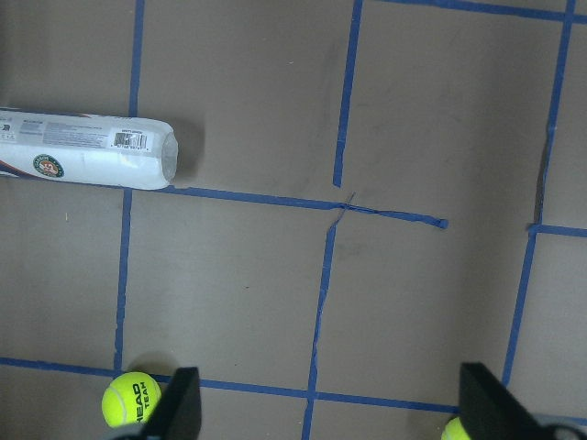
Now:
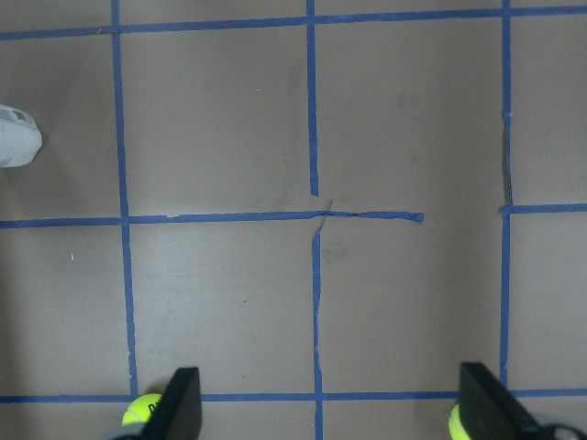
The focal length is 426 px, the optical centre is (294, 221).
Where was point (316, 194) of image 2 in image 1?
[338, 185]
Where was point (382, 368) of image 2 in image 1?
[380, 373]
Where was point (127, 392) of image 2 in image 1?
[110, 367]
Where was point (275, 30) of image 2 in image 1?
[319, 0]
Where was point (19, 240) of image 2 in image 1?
[10, 192]
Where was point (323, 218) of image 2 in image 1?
[342, 211]
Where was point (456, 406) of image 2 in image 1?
[451, 421]
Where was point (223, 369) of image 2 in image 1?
[214, 355]
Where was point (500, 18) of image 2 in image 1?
[561, 23]
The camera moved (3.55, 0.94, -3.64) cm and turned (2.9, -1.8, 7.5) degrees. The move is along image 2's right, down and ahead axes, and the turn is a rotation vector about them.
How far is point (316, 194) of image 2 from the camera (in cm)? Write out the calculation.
Match in image 1: (338, 185)
Lens distortion: small
With the camera's turn undone = (338, 185) rotated by (-2.9, 1.8, -7.5) degrees = (348, 200)
Shift in x = 348 - 316 = 32 px
Pixels from centre = 348 - 294 = 54 px
Depth = (focal length * move right - pixels from centre * move ahead) / shift = (426 * 3.55 - 54 * (-3.64)) / 32 = (1512.3 - (-196.56)) / 32 = 1708.86 / 32 = 53.4 cm
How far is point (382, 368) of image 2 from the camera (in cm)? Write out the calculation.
Match in image 1: (380, 373)
Lens distortion: small
With the camera's turn undone = (380, 373) rotated by (-2.9, 1.8, -7.5) degrees = (417, 385)
Shift in x = 417 - 382 = 35 px
Pixels from centre = 417 - 294 = 123 px
Depth = (focal length * move right - pixels from centre * move ahead) / shift = (426 * 3.55 - 123 * (-3.64)) / 35 = (1512.3 - (-447.72)) / 35 = 1960.02 / 35 = 56.0 cm
